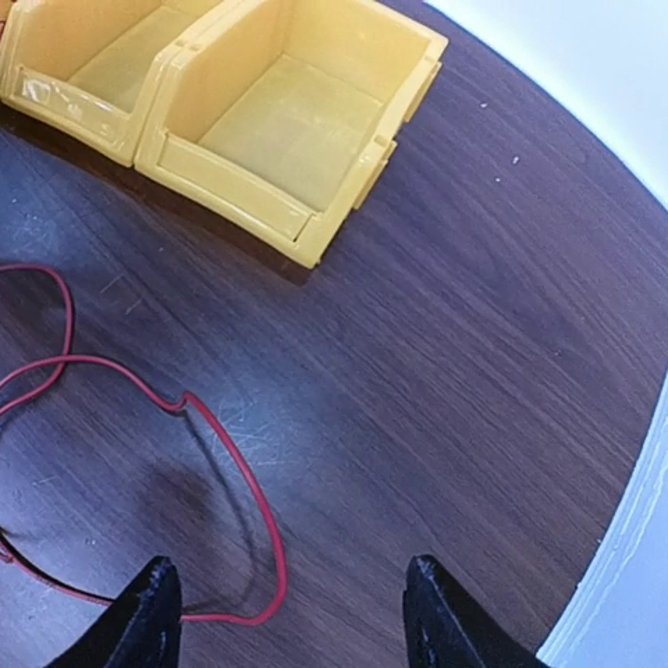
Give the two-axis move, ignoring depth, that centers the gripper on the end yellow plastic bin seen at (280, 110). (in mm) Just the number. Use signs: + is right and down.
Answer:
[-6, -105]
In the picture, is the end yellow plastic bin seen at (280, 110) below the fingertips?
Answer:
no
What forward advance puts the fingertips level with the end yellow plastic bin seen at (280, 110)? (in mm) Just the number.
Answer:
282
